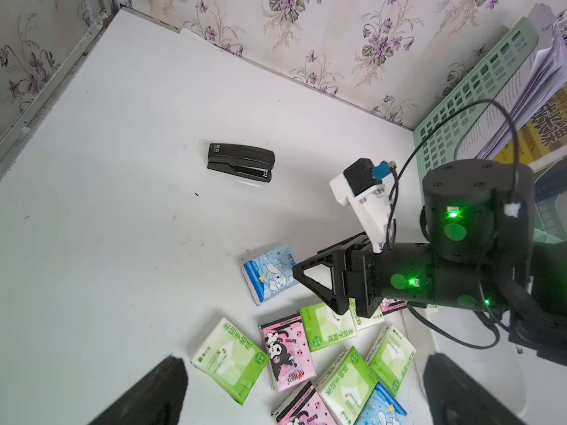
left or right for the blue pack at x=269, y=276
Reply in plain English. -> Looks like left.
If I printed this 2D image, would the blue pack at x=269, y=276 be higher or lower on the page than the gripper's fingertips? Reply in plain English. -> The blue pack at x=269, y=276 is higher in the 2D image.
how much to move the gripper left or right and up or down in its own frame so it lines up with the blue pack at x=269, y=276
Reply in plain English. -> Go 50mm to the left and 127mm down.
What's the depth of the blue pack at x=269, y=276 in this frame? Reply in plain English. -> Its depth is about 343mm.
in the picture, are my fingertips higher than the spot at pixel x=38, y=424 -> Yes.
